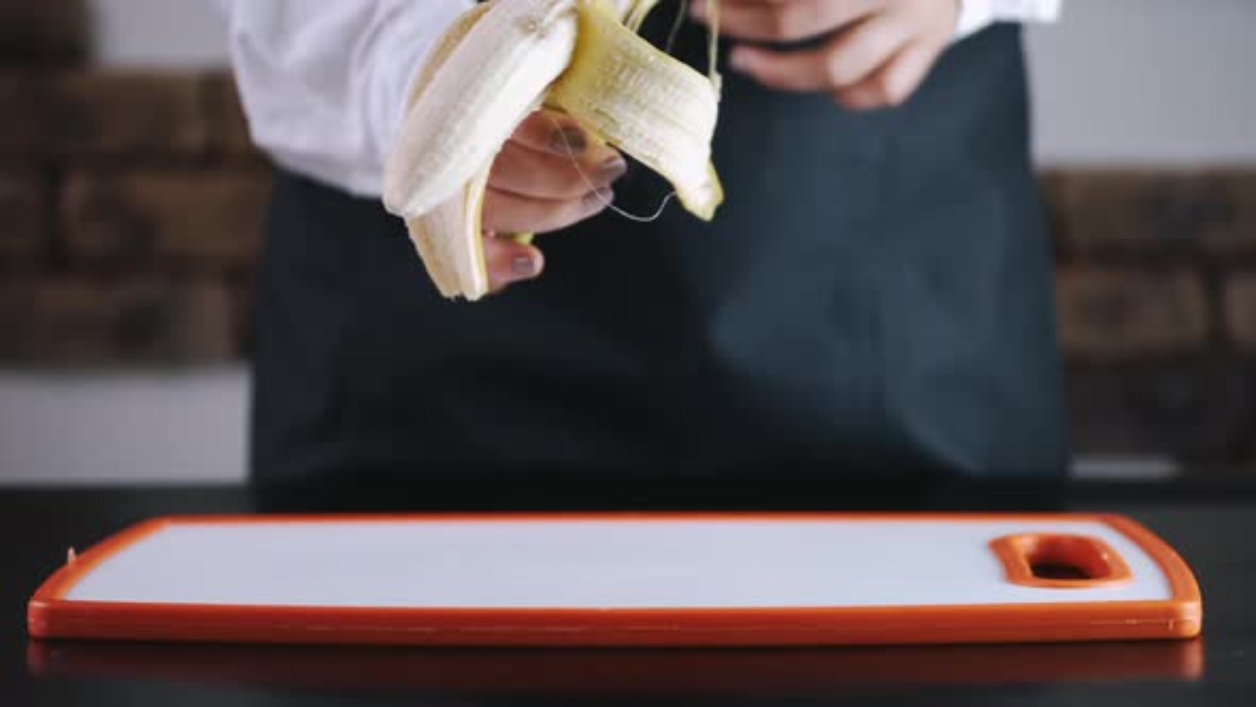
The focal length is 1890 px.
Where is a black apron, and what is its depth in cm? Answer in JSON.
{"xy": [699, 316], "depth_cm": 81.8}
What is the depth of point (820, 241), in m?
0.842
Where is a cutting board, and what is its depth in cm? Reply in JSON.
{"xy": [624, 582], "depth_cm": 60.2}
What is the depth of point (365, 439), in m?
0.851
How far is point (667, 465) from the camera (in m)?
0.830
